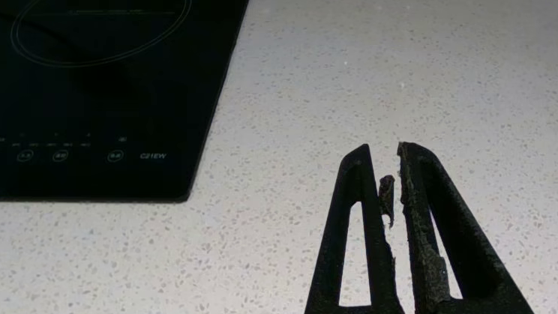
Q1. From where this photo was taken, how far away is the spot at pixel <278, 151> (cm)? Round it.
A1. Approximately 39 cm

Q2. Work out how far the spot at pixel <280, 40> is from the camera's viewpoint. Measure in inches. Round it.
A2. Approximately 19 in

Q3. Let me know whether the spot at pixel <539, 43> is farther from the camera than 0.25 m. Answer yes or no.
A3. Yes

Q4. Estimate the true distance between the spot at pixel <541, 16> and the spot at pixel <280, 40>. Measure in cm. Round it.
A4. Approximately 27 cm

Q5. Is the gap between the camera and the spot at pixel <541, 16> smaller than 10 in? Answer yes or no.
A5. No

